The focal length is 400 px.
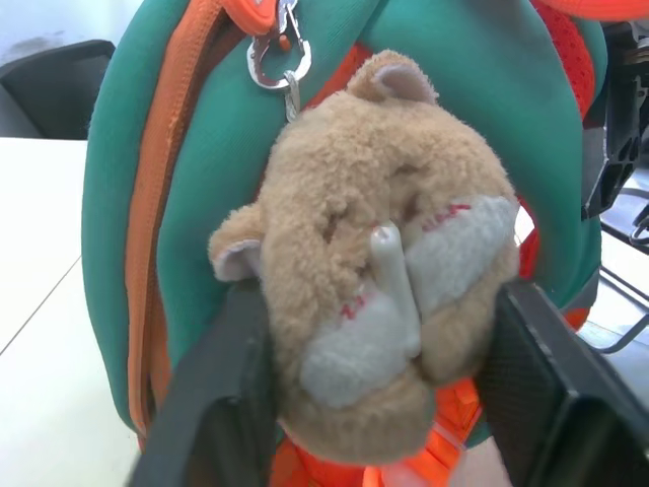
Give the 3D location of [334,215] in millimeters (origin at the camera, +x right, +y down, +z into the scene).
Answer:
(2, -5, 75)

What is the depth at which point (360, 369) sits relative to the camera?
7.0 centimetres

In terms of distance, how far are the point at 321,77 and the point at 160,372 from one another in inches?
3.57

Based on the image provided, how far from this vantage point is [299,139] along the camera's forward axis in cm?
8.0

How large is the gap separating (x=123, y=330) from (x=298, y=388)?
66mm

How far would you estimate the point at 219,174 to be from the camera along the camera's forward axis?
0.087m

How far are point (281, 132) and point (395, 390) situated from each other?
0.058 m

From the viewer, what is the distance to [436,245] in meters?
0.074

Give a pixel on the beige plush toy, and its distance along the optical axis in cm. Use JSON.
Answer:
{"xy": [370, 305], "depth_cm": 7.3}

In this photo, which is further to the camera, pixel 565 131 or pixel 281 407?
pixel 565 131

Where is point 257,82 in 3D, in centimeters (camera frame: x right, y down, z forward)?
(-1.5, -3.6, 8.8)

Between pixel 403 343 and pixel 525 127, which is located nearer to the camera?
pixel 403 343

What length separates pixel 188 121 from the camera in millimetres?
91

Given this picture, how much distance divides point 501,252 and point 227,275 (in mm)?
54

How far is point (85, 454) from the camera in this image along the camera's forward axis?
0.221m

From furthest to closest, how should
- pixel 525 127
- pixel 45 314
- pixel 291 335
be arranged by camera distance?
pixel 45 314 > pixel 525 127 > pixel 291 335

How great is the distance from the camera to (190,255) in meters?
0.091

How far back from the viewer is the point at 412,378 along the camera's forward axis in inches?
2.96
